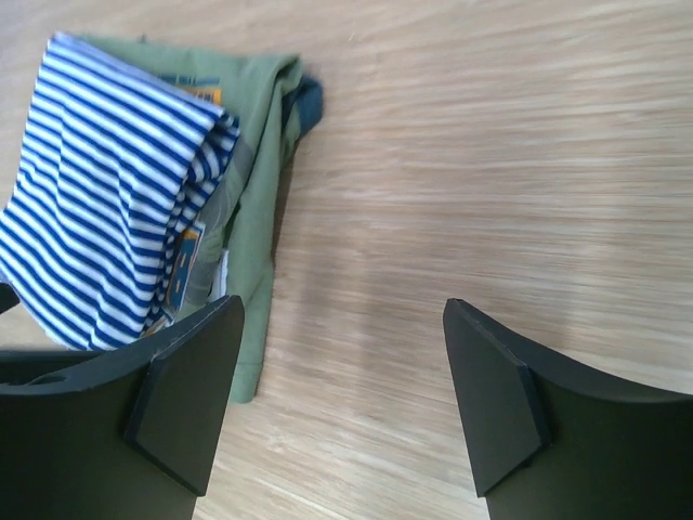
Is the surface at (517, 23) more distant from the camera than 40 cm? -> no
Could you estimate how far the surface at (283, 170) is from the camera (cm)? Roughly is fine. Digits only. -> 26
distance from camera to the surface at (375, 221) (cm)? Roughly is fine. Digits only. -> 23
In this photo, does the surface at (301, 191) lie less than 20 cm from the point the shot was taken from? -> no
which of the surface at (331, 494) and the surface at (644, 47) does the camera see from farther away -> surface at (331, 494)
How far back from the lens is the surface at (397, 205) (cm)? Roughly is fine. Digits only. -> 22
